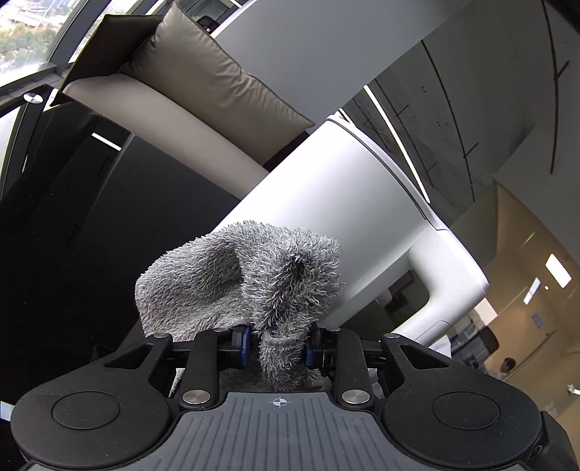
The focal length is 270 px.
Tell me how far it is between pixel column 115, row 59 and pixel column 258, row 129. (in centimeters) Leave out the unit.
75.5
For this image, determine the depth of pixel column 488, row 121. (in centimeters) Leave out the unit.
330.5
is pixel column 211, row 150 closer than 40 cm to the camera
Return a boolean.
false
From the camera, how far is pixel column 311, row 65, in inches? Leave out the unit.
53.8
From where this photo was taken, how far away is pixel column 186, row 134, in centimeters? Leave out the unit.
79.4
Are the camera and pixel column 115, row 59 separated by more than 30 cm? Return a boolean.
true
